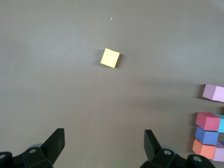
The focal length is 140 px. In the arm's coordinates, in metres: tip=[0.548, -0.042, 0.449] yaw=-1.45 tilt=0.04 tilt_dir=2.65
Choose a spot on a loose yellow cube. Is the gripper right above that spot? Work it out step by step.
Loose yellow cube: at (110, 58)
Going straight down, the gripper lands at: (113, 86)
Error right in the picture ≈ -0.009 m
Error up in the picture ≈ 0.123 m
Picture right, in the arm's axes = (cos(yaw), sin(yaw)) = (cos(-1.45), sin(-1.45)) = (0.121, -0.993)
Picture up, in the arm's axes = (-sin(yaw), cos(yaw)) = (0.993, 0.121)
Move = error right × picture right + error up × picture up = -0.009 × (0.121, -0.993) + 0.123 × (0.993, 0.121) = (0.121, 0.024) m
New position = tip + move = (0.548, -0.042) + (0.121, 0.024) = (0.669, -0.018) m
Length of the move = √(0.121² + 0.024²) = 0.123 m
Lined up (within 0.02 m)? 0.123 ≥ 0.02, so no
